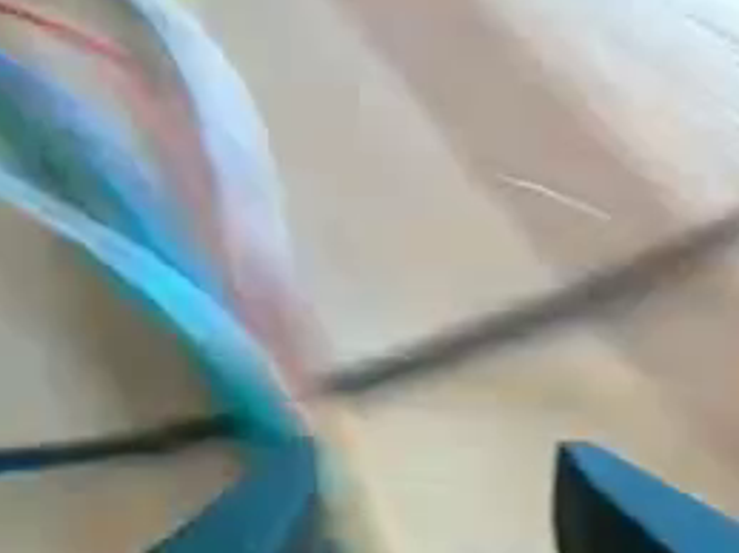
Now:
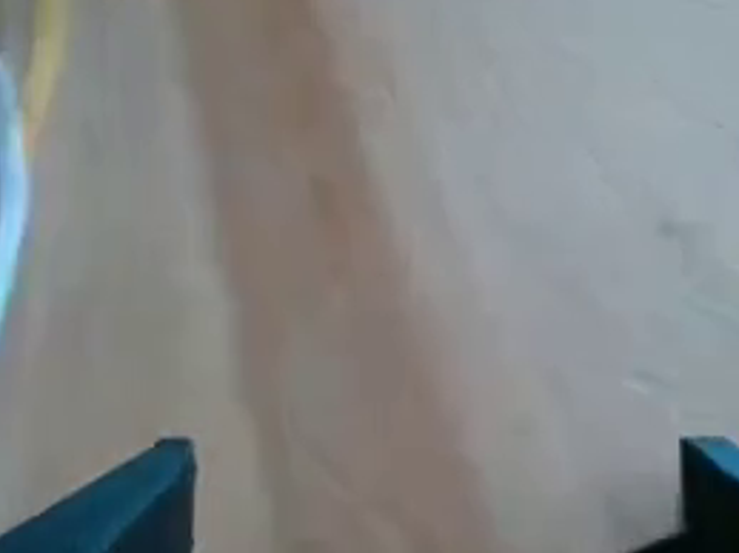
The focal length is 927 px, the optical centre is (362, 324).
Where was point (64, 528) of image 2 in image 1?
on the gripper
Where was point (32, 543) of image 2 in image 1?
on the gripper
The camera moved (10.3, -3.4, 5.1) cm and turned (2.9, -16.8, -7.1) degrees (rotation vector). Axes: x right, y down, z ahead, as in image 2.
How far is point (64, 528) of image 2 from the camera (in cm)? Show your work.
Same point in image 1: it moves with the camera, so can't triangulate
Depth by eye ≈ 7.8 cm
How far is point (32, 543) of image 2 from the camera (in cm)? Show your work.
Same point in image 1: it moves with the camera, so can't triangulate
Depth by eye ≈ 7.6 cm
